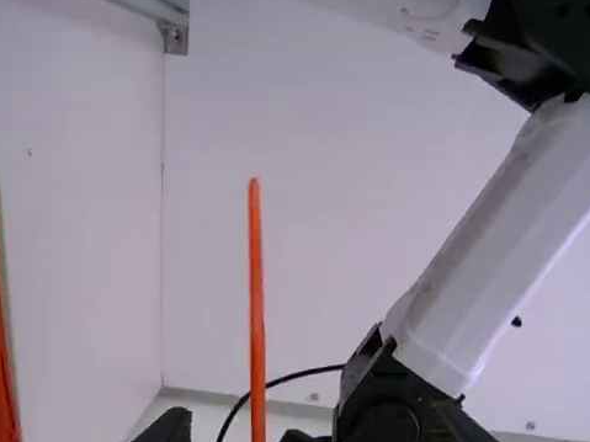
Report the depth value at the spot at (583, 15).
23.6 centimeters.

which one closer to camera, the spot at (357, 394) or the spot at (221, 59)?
The spot at (357, 394).

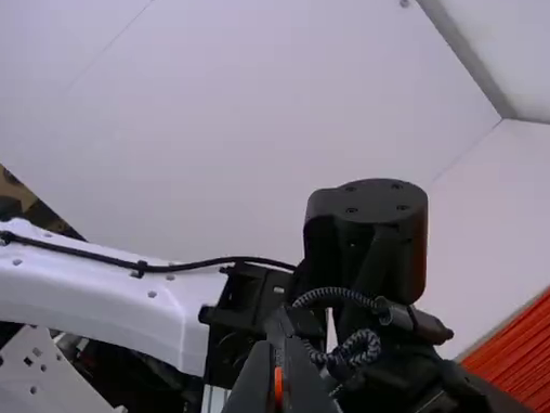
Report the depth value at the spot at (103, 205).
82.1 centimeters.

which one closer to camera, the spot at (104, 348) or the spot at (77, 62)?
The spot at (77, 62).

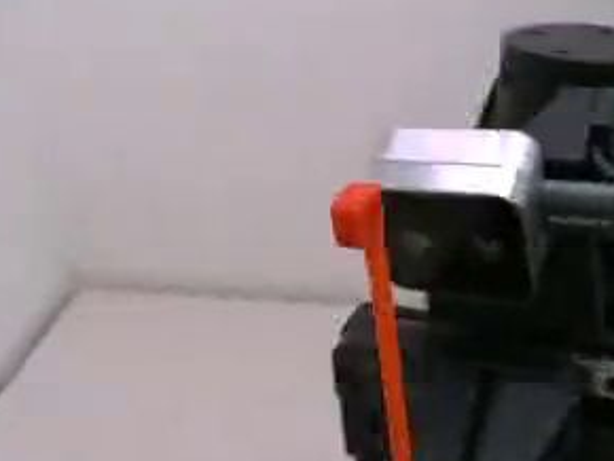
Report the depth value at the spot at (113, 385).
90.5 centimeters.

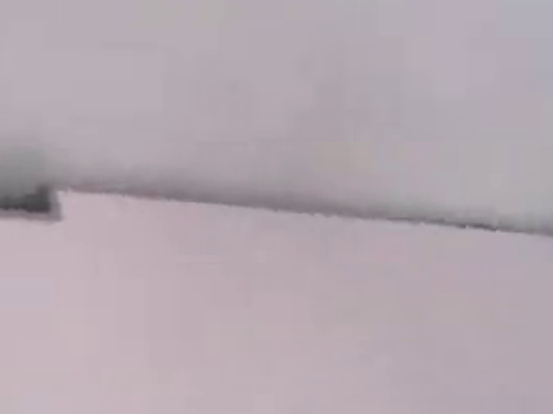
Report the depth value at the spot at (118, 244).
54.4 centimeters.

